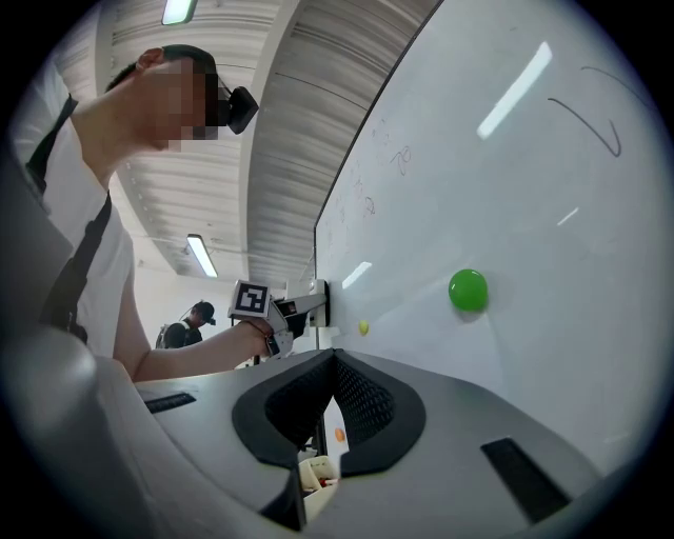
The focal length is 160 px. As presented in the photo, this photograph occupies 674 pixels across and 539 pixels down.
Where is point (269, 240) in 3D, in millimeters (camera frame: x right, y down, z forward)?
(-1110, -447, 2412)

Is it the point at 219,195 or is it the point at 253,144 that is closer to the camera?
the point at 253,144

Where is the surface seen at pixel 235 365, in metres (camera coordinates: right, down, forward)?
(-0.177, 0.168, 0.220)

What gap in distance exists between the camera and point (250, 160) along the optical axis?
3.769ft

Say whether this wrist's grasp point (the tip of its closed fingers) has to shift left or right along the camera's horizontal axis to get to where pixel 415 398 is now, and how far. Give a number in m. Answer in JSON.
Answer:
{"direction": "right", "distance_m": 0.038}

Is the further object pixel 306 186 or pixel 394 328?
pixel 306 186

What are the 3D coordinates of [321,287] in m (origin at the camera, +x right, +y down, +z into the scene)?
(-0.039, 0.046, 0.367)

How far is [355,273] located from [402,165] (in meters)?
0.182

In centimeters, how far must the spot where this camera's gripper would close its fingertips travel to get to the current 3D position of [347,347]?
18.4

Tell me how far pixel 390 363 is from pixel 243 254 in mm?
2959

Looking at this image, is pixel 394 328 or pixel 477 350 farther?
pixel 394 328

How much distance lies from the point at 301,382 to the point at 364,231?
0.771 ft

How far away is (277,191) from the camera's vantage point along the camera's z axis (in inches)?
65.87

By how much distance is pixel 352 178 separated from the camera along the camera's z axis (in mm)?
335

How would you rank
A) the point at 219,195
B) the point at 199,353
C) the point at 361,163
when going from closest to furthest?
the point at 199,353 → the point at 361,163 → the point at 219,195

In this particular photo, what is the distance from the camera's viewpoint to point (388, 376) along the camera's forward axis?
7.0 cm

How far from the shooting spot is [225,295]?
9.828 feet

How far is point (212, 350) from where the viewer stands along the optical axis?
8.23 inches

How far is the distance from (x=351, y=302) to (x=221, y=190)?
6.665 ft

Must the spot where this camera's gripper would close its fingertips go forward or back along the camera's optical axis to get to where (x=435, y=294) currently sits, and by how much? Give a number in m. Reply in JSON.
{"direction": "forward", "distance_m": 0.024}

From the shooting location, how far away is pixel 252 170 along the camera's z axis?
137.7 cm

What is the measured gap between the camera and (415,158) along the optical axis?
162 mm

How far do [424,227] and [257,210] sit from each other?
7.083 feet

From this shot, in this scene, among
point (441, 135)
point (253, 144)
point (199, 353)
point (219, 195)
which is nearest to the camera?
point (441, 135)

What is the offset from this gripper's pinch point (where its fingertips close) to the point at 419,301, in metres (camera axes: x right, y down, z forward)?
(0.087, -0.020, 0.039)

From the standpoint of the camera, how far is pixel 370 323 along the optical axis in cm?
21.6

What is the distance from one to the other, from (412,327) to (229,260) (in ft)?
10.660
